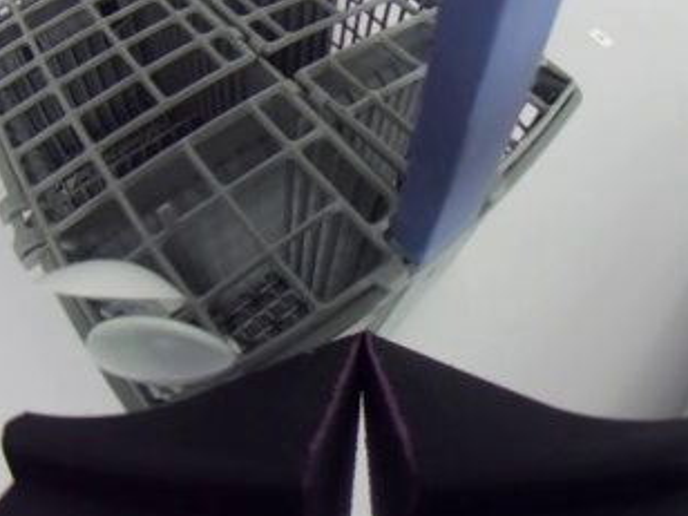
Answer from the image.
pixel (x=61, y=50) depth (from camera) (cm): 13
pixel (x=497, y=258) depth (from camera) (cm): 25
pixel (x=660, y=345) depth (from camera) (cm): 24
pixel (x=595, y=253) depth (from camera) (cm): 26
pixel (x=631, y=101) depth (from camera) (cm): 31
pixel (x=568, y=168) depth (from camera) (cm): 28
